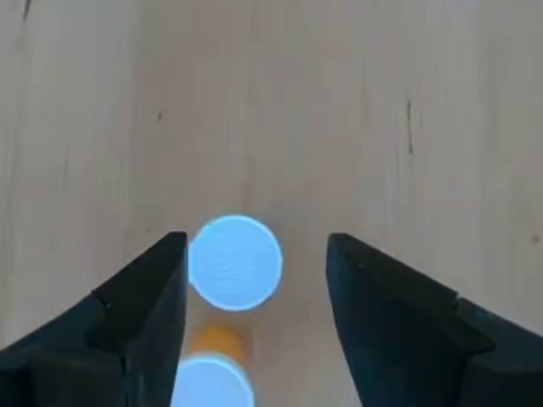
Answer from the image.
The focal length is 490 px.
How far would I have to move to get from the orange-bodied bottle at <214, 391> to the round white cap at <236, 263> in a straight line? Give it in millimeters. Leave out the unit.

34

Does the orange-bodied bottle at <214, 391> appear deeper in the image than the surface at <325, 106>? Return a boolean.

false

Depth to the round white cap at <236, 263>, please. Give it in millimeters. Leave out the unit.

129

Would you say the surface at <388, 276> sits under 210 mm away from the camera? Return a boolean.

true

